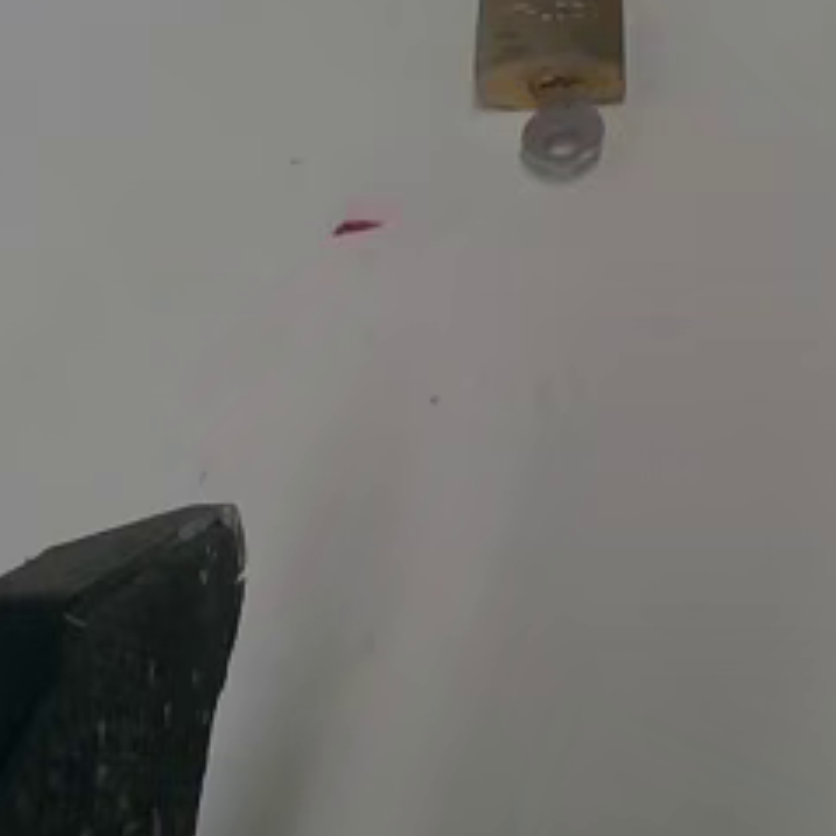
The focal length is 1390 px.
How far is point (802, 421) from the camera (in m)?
0.179
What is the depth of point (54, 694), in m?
0.069
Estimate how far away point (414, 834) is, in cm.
14.9
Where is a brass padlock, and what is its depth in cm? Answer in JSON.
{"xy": [547, 33], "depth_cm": 21.4}
